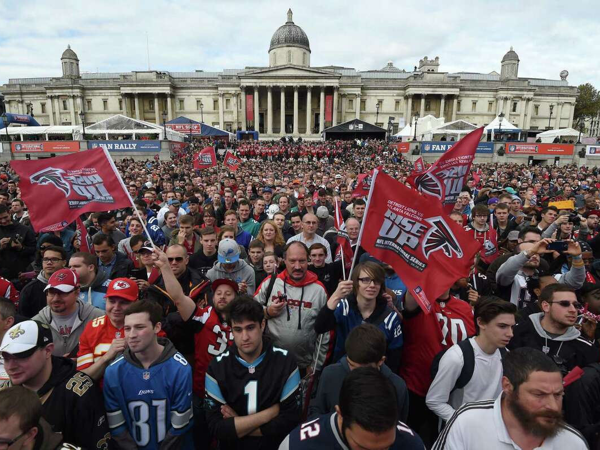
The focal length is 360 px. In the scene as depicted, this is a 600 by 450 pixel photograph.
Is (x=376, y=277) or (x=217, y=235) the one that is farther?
(x=217, y=235)

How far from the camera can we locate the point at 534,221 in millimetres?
8320

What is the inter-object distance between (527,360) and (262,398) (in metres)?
1.73

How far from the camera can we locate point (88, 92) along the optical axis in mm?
68008

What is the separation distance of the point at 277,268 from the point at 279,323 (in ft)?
4.58

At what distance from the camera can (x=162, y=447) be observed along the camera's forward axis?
266 centimetres

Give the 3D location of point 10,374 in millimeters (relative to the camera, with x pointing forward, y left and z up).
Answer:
(2220, 1826, -941)

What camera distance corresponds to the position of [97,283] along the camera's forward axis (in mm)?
4132

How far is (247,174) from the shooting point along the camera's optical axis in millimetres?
18281

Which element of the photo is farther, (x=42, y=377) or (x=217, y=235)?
(x=217, y=235)

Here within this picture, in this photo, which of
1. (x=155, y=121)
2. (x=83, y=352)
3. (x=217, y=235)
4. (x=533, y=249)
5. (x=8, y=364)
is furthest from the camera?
(x=155, y=121)

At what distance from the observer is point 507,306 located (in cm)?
289

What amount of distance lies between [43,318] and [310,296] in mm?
2558

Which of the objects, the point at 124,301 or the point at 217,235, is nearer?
the point at 124,301

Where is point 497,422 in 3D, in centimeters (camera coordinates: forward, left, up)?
(204, -111, -112)

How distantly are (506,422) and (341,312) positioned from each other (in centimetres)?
167

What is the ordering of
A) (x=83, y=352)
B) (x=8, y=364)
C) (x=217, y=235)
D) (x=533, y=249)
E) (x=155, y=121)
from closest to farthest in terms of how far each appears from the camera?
(x=8, y=364), (x=83, y=352), (x=533, y=249), (x=217, y=235), (x=155, y=121)

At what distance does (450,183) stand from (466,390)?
14.2ft

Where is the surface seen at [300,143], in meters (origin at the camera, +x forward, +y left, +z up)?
(44.07, -0.05, 10.07)

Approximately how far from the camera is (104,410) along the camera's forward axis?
250 cm

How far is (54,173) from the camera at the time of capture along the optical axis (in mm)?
4787

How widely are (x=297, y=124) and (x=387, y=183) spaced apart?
6421 centimetres

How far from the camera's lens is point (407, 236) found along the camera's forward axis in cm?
360
